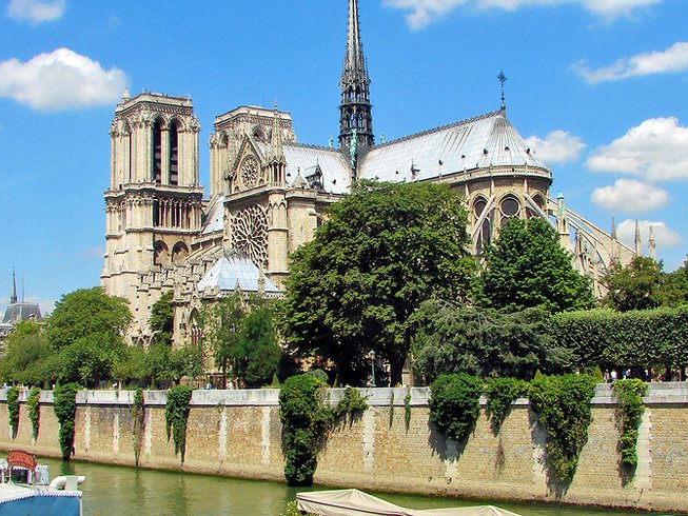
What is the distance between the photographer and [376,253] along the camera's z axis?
164 ft

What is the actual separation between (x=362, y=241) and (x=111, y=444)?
50.0 feet

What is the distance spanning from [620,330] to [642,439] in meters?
9.71

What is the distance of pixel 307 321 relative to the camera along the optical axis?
166ft

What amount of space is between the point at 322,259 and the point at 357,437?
507 inches

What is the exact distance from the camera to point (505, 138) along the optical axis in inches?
2962

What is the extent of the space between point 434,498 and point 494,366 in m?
6.19

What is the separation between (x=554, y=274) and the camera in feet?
164

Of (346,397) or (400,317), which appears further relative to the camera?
(400,317)

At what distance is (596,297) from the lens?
64876 millimetres

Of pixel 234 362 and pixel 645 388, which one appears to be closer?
pixel 645 388

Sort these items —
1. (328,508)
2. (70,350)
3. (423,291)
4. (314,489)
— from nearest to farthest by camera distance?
(328,508)
(314,489)
(423,291)
(70,350)

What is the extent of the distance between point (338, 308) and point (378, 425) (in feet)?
36.4

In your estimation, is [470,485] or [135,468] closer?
[470,485]

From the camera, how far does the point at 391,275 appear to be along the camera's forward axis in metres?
48.9

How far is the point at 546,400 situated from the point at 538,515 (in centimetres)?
388

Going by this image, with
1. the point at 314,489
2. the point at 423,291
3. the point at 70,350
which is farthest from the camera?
the point at 70,350

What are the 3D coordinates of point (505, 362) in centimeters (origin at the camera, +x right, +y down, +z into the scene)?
(585, 380, 4002)

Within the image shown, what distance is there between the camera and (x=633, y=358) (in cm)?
4133

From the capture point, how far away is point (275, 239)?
250 feet

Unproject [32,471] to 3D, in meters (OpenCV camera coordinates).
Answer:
(-8.33, 5.70, 29.64)

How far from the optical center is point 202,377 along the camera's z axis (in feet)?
199

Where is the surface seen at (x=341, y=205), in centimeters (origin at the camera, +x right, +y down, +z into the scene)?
(-10, -246, 5207)
